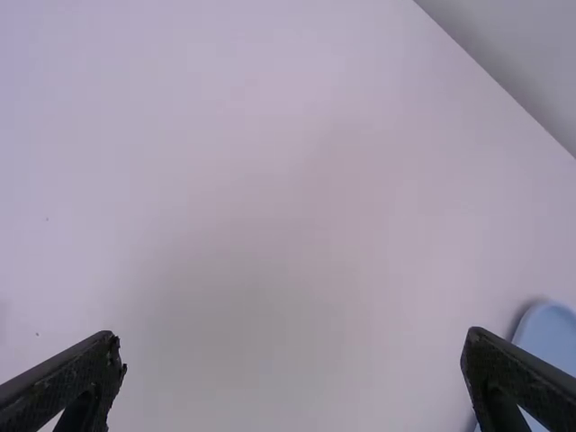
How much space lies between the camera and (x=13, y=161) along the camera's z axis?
0.643ft

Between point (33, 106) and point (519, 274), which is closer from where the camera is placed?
point (33, 106)

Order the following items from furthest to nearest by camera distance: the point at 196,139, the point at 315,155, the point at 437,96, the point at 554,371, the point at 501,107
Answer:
the point at 501,107 → the point at 437,96 → the point at 315,155 → the point at 196,139 → the point at 554,371

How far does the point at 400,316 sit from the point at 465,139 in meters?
0.161

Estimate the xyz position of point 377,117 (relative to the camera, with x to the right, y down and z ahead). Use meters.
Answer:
(0.069, -0.080, 0.273)

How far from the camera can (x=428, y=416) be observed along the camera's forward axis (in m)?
0.258

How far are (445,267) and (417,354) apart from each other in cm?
7.0

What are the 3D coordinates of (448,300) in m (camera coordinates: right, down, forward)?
(0.125, 0.062, 0.275)

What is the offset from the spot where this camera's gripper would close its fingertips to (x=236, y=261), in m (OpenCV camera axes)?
(-0.035, -0.008, 0.133)

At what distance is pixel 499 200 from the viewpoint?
30.2 centimetres

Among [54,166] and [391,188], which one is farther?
[391,188]

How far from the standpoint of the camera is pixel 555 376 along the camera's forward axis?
0.215 ft

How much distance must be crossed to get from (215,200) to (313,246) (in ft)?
0.241

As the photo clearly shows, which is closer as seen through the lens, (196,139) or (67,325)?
(67,325)

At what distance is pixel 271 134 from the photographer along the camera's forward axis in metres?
0.245

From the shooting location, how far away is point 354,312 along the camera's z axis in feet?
0.817

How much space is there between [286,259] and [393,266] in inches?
3.30

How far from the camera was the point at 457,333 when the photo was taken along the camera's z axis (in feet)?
0.898

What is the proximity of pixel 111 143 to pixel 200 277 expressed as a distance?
9.8cm

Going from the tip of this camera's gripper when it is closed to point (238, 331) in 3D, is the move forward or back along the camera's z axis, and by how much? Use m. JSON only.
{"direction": "forward", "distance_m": 0.128}

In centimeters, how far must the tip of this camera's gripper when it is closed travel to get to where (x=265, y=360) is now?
14.4

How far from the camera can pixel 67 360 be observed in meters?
0.075

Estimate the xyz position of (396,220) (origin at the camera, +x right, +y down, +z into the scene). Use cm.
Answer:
(8.1, 0.1, 26.8)

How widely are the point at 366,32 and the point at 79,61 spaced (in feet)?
0.682

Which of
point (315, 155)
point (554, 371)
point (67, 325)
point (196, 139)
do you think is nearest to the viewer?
point (554, 371)

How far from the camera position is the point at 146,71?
224 millimetres

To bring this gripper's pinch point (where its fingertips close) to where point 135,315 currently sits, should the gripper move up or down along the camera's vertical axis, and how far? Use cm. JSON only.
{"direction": "down", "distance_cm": 2.1}
